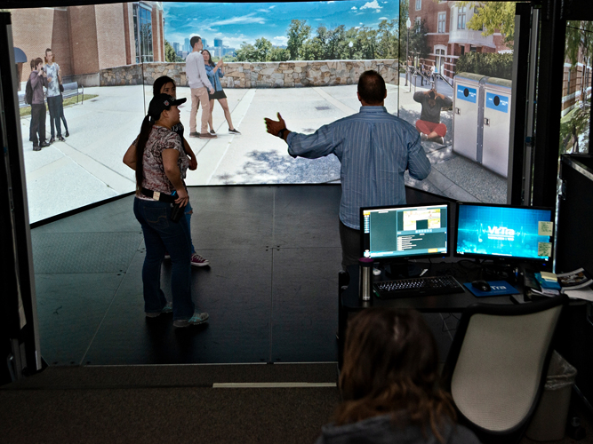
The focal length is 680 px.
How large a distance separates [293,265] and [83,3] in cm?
283

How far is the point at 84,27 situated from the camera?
22.7 feet

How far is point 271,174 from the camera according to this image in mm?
8557

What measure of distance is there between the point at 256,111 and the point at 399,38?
77.8 inches

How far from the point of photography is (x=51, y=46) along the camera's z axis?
6.56m

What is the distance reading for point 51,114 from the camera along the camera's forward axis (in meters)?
6.79

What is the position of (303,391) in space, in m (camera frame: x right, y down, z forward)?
(0.04, 0.90, 3.59)

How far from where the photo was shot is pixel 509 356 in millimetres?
2634

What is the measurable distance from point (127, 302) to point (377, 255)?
6.95ft

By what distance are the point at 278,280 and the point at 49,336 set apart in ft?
5.78

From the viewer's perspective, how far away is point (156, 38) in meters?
7.86

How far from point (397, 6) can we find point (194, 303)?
190 inches

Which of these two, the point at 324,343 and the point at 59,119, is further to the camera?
the point at 59,119

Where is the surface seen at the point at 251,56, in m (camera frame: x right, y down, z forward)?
(-0.56, -2.05, 8.35)

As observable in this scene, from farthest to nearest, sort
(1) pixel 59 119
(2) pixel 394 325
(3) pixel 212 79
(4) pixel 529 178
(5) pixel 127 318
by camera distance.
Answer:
(3) pixel 212 79, (1) pixel 59 119, (5) pixel 127 318, (4) pixel 529 178, (2) pixel 394 325

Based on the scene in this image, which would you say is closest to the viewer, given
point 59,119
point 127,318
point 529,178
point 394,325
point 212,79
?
point 394,325

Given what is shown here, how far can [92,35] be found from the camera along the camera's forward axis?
7.03 meters

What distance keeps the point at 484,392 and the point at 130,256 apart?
3856 millimetres

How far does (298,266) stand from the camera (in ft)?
18.2

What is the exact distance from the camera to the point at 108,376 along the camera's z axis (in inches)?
149

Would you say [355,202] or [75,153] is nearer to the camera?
[355,202]

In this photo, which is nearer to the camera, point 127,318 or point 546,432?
point 546,432

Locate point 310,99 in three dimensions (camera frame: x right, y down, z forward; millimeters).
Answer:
(179, -1549, 8607)
